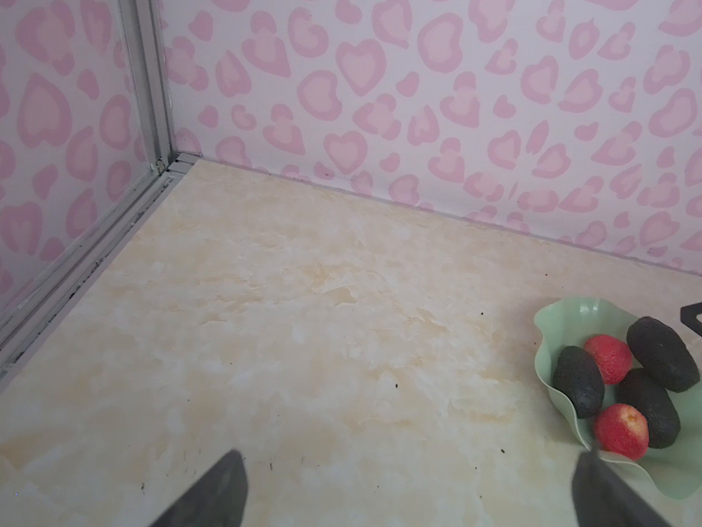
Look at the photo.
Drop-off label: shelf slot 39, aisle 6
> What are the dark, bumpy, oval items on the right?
Avocados, real or fake
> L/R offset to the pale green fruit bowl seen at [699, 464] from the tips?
Should be 30.4 centimetres right.
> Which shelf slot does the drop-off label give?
Slot 39
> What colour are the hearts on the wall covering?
The hearts are pink.
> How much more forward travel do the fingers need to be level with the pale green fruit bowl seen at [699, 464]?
Close to 19.3 centimetres.
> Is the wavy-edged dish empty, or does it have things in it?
The dish has several fruit-like items in it.
